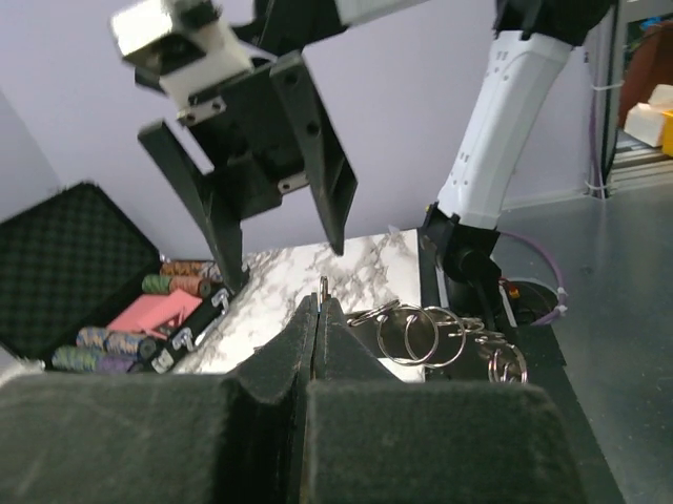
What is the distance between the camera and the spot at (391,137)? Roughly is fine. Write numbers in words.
Seventy-four centimetres.

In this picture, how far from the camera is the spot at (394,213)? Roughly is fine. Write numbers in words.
Eighty-two centimetres.

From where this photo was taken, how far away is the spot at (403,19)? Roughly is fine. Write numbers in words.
Sixty-three centimetres.

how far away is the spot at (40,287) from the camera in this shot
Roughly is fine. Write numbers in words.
Sixty-seven centimetres.

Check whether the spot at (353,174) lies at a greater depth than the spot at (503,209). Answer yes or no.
No.

